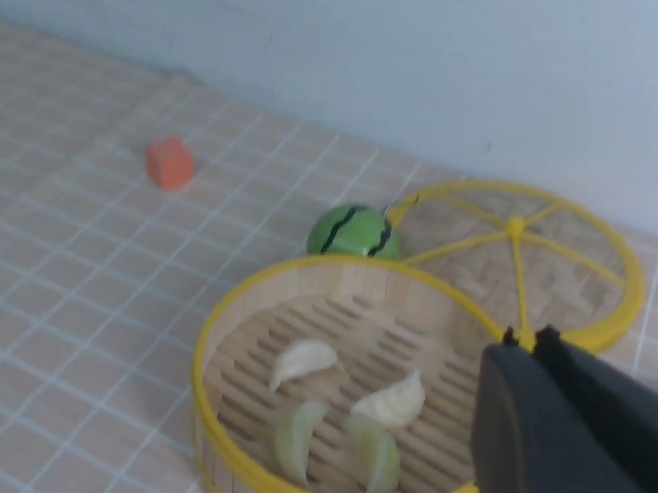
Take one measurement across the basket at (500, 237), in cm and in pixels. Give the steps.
True size ~ 21.9 cm
Edge pixels: (428, 188), (628, 328)
Size in pixels = sqrt((628 - 428)**2 + (328 - 188)**2) = 244 px
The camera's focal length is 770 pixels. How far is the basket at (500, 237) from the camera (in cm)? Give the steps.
Depth = focal length * true size / size in pixels = 770 * 21.9 / 244 = 69.1 cm
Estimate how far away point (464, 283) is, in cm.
64.3
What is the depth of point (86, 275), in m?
0.70
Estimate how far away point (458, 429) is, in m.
0.52
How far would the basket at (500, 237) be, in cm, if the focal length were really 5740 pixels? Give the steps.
Depth = focal length * true size / size in pixels = 5740 * 21.9 / 244 = 515.2 cm
